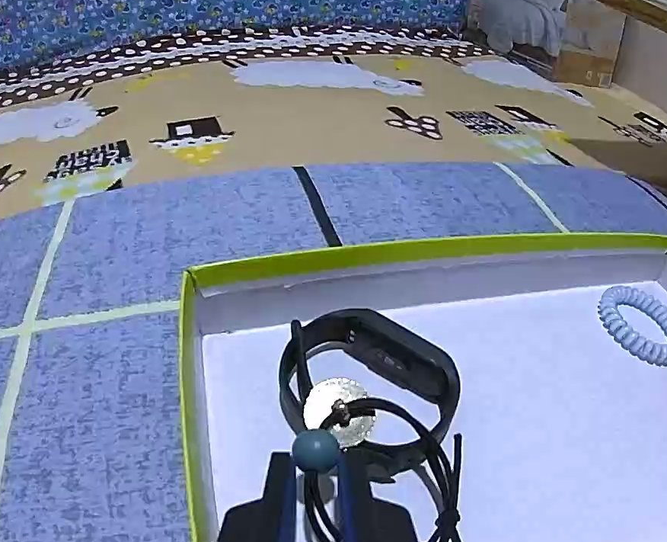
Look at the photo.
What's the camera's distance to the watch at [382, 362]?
6.8 inches.
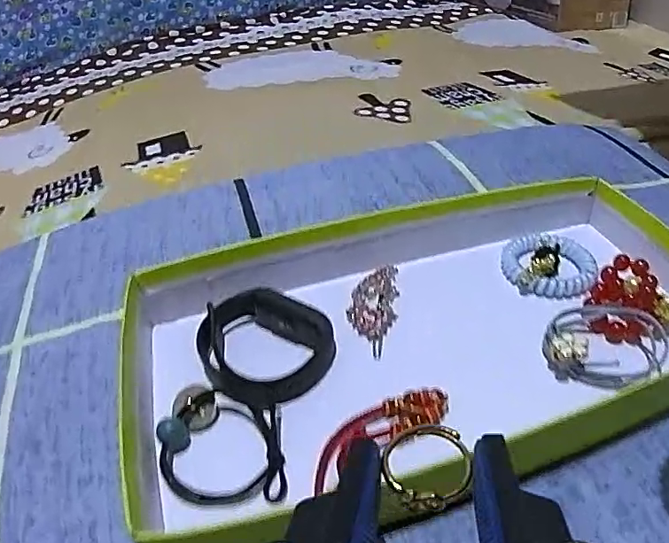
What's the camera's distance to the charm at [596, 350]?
9.1 inches.
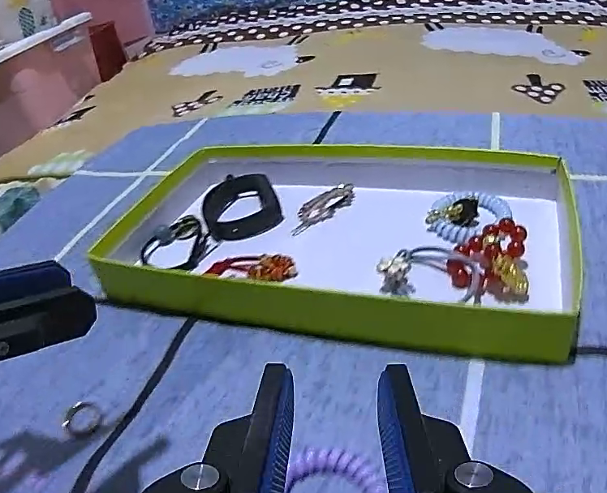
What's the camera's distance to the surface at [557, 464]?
6.5 inches.
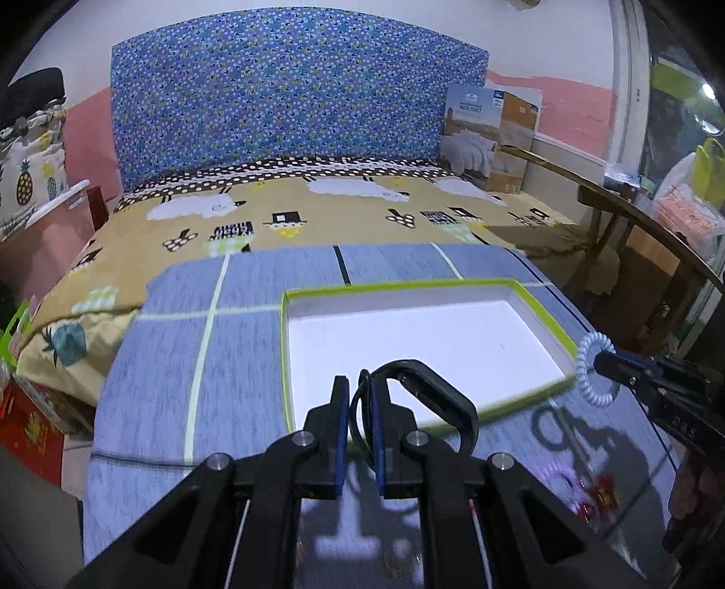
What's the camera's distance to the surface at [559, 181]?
39.0 inches.
